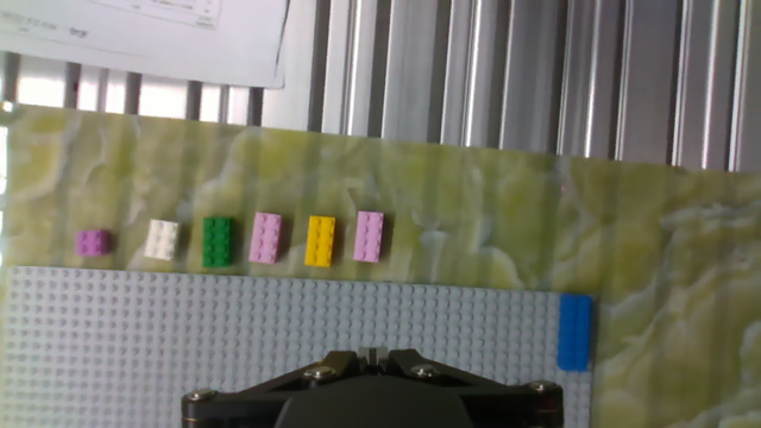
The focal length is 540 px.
Depth estimate for the blue block near 574,331, please. Report lengths in centimetres. Reply in plain English.
Approximately 34.5cm.
Estimate the blue block near 574,331's real width, not how big it looks in the image. Report lengths in centimetres. Reply in plain English.
Roughly 1.9cm.
I'd like the real length of the blue block near 574,331, please. Report lengths in centimetres. Reply in plain English.
I'd say 4.7cm.
